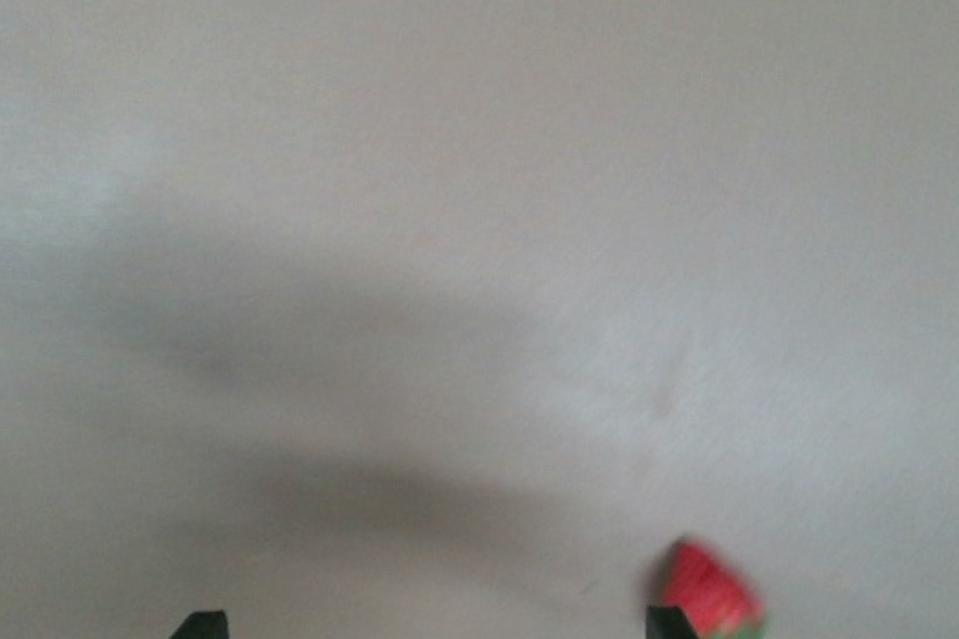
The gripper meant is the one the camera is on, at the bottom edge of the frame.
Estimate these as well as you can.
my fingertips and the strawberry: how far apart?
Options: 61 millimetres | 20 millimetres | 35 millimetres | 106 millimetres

106 millimetres

